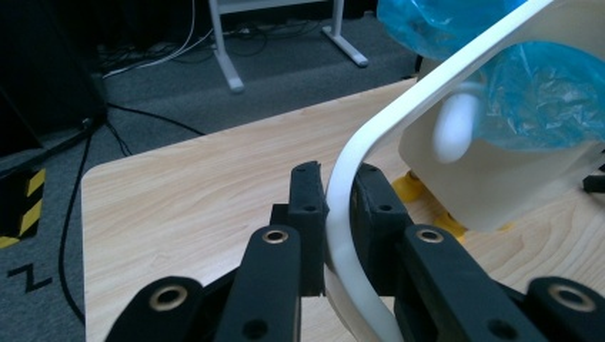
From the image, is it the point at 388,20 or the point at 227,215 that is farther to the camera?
the point at 227,215

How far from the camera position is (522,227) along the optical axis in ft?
1.269

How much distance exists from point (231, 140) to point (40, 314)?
87.4 centimetres

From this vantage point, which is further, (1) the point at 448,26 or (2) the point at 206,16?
(2) the point at 206,16

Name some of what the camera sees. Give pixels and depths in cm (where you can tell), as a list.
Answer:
- blurred white knob [455, 128]: 18.6 cm
- white bin [492, 193]: 26.2 cm
- blue plastic bag liner [542, 91]
- white rounded-square plastic ring [428, 91]

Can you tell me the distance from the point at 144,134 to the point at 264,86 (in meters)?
0.631

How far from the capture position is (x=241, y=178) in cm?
42.1

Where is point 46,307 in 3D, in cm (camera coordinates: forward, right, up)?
(88.1, -73.6, -38.7)

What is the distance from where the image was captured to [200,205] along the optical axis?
39.1 cm

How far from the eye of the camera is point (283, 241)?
7.0cm

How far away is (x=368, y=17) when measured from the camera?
2.217 meters

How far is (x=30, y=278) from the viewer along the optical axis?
3.056 ft

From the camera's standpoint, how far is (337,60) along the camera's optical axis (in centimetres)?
181.2

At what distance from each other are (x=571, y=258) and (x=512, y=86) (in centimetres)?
30.6

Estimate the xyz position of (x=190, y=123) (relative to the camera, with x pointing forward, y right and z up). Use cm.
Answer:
(141.8, -51.8, 22.4)

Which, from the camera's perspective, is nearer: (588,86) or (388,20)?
(588,86)

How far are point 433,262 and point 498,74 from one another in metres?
0.164

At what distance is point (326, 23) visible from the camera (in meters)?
2.119
